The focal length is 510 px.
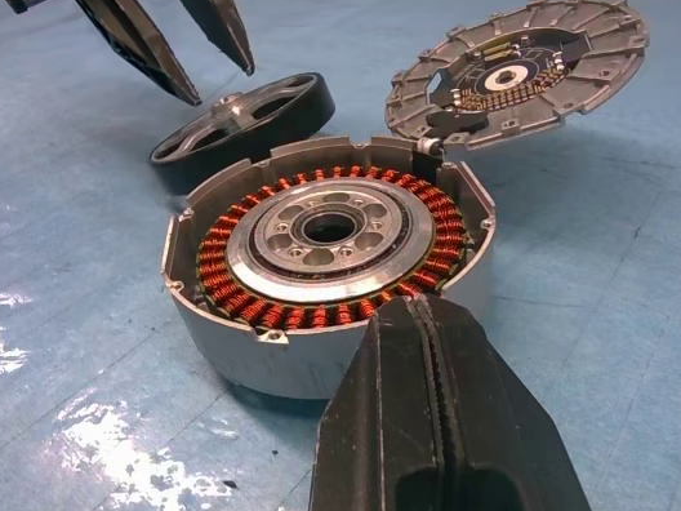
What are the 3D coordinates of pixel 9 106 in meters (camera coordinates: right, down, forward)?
(-0.226, -0.102, 0.352)

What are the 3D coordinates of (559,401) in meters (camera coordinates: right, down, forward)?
(0.057, 0.038, 0.131)

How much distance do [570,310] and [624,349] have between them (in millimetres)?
19

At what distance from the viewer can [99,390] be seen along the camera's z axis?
0.153m

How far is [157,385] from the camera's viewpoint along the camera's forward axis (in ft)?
0.500

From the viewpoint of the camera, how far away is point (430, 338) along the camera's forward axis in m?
0.080

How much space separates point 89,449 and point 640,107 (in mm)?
266

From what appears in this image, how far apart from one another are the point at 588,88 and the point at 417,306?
11.2 cm

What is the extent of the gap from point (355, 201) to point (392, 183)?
1.6 cm

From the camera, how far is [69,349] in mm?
168

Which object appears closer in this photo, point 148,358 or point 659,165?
point 148,358

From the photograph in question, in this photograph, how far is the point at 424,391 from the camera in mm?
70

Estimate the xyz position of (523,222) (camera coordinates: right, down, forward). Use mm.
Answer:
(68, -12, 189)

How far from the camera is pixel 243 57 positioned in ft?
0.762

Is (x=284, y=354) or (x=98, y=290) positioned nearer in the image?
(x=284, y=354)

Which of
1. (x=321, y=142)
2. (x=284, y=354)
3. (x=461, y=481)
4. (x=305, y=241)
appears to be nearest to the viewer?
(x=461, y=481)

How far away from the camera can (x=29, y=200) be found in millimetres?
247

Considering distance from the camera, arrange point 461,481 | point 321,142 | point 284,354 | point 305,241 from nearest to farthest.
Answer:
point 461,481 < point 284,354 < point 305,241 < point 321,142

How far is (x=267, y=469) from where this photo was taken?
128 millimetres

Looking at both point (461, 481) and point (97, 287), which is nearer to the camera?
point (461, 481)

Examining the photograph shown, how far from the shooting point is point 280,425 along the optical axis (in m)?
0.137

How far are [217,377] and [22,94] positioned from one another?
1.066 feet

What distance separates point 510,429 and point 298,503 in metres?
0.074
